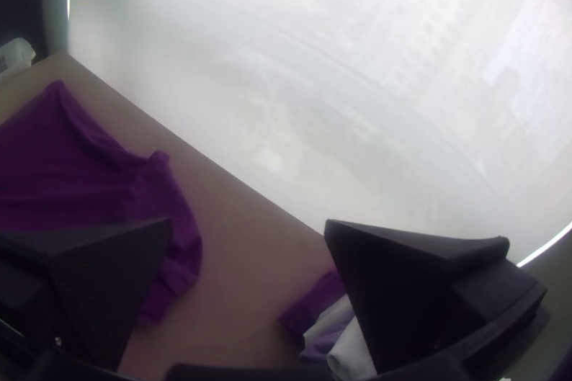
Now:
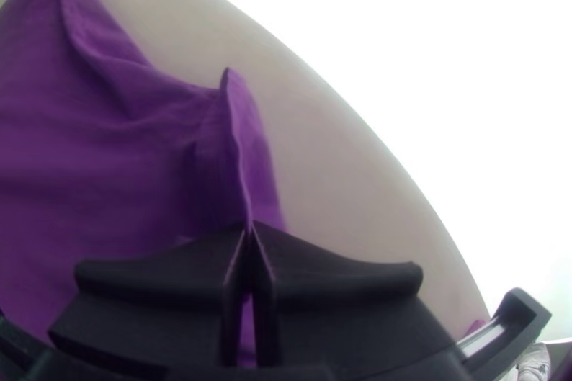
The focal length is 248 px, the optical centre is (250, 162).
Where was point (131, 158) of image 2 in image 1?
[114, 188]
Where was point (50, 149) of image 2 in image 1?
[76, 187]
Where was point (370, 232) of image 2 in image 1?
[221, 209]
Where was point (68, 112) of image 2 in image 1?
[82, 172]
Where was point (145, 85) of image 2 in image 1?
[117, 159]
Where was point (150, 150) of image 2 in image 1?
[122, 184]
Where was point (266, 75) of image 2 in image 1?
[166, 151]
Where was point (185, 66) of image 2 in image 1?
[131, 151]
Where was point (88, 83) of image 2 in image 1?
[89, 159]
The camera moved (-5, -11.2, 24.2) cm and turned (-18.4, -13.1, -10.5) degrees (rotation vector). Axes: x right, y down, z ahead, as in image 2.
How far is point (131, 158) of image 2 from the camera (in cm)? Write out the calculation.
In image 1: (114, 188)
Lens distortion: too large to triangulate
Depth ≈ 15.4 cm
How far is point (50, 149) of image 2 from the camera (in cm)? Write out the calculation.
In image 1: (76, 187)
Lens distortion: too large to triangulate
Depth ≈ 14.2 cm
